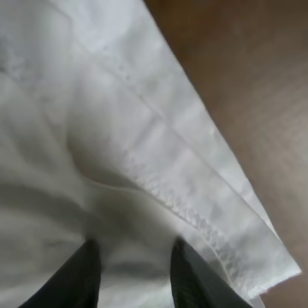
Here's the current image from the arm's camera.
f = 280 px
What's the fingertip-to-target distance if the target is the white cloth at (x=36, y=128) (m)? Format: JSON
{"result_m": 0.053}
